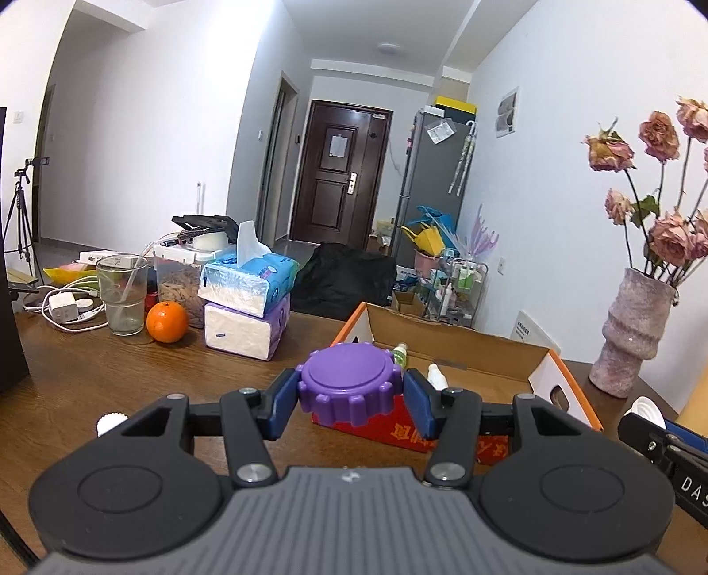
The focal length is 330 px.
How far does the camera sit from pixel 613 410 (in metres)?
0.441

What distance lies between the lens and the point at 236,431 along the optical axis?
0.076 m

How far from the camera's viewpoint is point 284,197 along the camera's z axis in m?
4.358

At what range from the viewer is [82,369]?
31.7 centimetres

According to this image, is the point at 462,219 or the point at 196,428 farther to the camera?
the point at 462,219

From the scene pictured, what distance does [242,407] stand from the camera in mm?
92

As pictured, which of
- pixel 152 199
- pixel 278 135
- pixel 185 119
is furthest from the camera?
pixel 278 135

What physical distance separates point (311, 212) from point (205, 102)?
264.8cm

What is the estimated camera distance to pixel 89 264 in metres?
0.488

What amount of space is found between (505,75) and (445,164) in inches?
41.65

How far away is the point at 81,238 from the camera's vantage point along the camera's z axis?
272.7 centimetres

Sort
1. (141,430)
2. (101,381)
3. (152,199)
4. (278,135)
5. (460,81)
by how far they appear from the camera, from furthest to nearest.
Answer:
(278,135) > (460,81) > (152,199) > (101,381) > (141,430)

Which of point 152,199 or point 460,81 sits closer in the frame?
point 152,199

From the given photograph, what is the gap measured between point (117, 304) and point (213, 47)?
2912mm

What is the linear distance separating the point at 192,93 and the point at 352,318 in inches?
114.15

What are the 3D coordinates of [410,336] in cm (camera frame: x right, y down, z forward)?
(9.5, 6.9, 53.7)

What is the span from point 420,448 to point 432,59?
4.233m

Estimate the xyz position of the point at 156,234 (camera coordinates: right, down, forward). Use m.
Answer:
(-1.837, -0.568, 2.672)

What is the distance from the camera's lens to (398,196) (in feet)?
15.221

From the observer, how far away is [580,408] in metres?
0.334

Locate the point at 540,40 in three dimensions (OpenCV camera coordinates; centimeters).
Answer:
(117.2, -158.7, 134.7)

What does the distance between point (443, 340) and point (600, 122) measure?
1.205 meters

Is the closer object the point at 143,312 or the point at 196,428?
the point at 196,428
